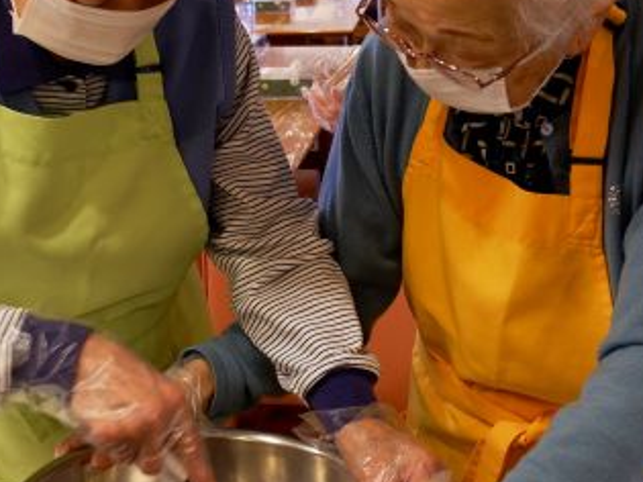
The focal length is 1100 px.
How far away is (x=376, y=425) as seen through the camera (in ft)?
3.51

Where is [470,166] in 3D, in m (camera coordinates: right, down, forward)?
(0.15, -0.08, 1.16)

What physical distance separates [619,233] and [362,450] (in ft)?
1.05

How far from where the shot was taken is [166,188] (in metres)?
1.19

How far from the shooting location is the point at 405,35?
101 centimetres

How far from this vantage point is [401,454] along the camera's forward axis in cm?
103

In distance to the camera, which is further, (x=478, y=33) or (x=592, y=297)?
(x=592, y=297)

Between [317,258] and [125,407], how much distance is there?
1.24 feet

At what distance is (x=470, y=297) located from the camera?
3.86ft

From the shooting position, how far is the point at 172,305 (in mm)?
1347

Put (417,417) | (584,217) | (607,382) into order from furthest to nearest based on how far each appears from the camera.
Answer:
(417,417)
(584,217)
(607,382)

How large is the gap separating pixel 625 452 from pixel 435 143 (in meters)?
0.41

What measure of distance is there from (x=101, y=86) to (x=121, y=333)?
29 cm

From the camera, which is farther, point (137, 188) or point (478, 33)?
point (137, 188)

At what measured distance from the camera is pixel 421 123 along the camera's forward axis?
119cm

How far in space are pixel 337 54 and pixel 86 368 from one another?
116 inches

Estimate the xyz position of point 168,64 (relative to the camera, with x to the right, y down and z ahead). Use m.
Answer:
(-0.17, -0.19, 1.17)

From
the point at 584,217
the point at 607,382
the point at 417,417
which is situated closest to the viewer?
the point at 607,382

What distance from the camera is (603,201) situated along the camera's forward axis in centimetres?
109

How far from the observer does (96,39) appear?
3.33 feet

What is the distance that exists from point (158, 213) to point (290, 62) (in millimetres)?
2828

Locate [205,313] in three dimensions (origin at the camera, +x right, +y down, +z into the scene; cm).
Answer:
(-15, 9, 143)

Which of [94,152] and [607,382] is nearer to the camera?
[607,382]
